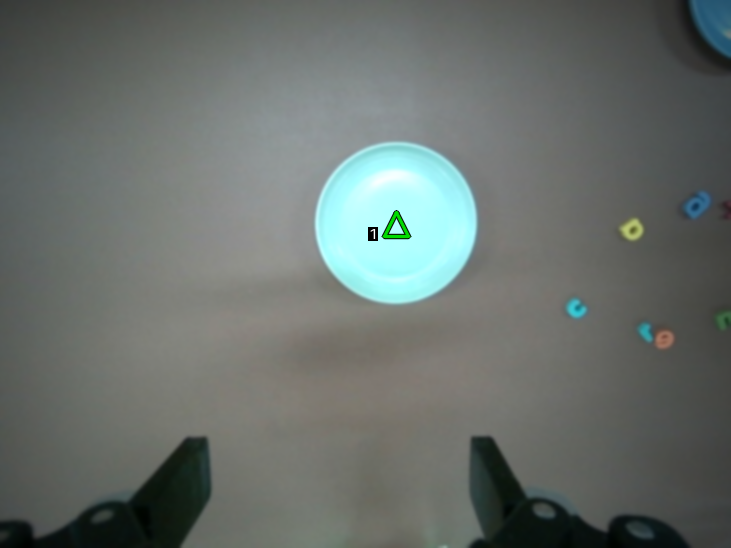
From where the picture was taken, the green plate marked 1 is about 22.1 in away.
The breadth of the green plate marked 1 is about 7.8 in.
